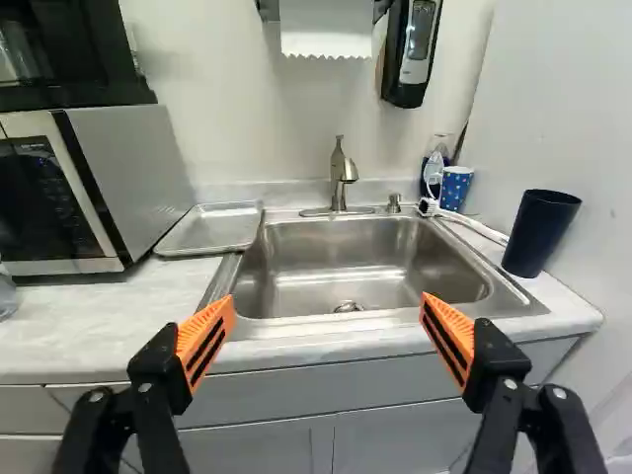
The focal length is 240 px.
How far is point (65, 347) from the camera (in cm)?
35.6
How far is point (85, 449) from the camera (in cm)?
7.9
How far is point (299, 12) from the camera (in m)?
0.481
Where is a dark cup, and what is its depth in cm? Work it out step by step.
Position in the image: (539, 233)
Edge pixels: (525, 278), (554, 191)
Apparent size = sqrt((554 - 525)**2 + (278 - 191)**2) = 92 px
Real size ~ 18.3 cm
Depth = focal length * real size / apparent size = 240 * 18.3 / 92 = 47.7 cm
